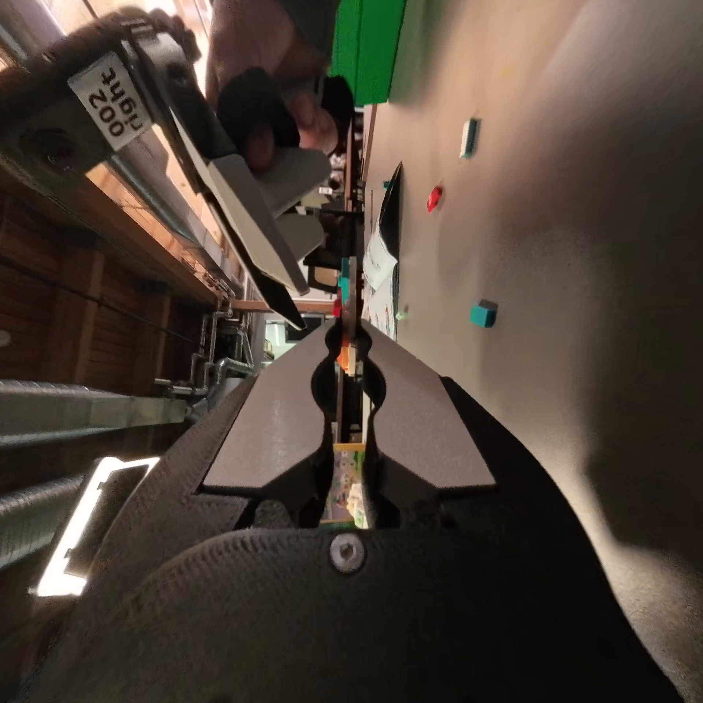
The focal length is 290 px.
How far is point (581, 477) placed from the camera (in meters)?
0.082

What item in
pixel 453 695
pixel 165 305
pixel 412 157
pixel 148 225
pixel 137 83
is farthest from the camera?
pixel 165 305

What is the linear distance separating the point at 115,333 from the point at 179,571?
4.552 meters

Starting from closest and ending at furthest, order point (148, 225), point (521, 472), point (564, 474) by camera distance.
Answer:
point (521, 472)
point (564, 474)
point (148, 225)

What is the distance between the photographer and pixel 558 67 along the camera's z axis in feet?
0.313

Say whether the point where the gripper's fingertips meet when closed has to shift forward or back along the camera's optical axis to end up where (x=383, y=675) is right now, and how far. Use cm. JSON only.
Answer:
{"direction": "back", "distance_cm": 11.4}

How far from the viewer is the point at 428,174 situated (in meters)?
0.233

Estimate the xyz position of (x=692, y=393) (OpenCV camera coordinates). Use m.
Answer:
(0.066, 0.008, 0.057)

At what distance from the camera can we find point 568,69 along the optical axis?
0.091 meters

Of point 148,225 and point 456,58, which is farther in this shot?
point 148,225

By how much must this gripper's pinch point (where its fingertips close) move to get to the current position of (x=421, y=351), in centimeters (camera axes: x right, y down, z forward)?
(5.7, 1.5, 8.7)

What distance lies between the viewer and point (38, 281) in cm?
266.3

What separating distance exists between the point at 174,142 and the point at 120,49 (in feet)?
0.155

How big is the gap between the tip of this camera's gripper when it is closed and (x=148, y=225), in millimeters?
4710

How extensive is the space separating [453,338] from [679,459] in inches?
4.68

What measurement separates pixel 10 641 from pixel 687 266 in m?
4.103

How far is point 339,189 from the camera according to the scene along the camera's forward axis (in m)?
3.428

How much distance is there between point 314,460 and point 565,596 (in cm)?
5.1

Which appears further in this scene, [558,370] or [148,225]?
[148,225]

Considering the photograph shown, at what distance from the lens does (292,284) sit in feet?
0.433

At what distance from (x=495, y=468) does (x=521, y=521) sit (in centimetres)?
1.2

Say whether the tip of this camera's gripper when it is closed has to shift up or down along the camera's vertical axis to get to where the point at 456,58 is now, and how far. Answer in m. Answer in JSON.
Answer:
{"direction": "up", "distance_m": 0.167}

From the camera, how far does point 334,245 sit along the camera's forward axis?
219.7 cm

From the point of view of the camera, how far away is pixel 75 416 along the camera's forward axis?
2392mm

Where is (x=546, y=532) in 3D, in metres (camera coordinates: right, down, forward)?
(0.038, 0.035, 0.057)

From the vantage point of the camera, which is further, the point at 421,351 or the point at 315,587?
the point at 421,351

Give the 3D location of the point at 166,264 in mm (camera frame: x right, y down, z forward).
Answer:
(-2298, -1077, 3670)
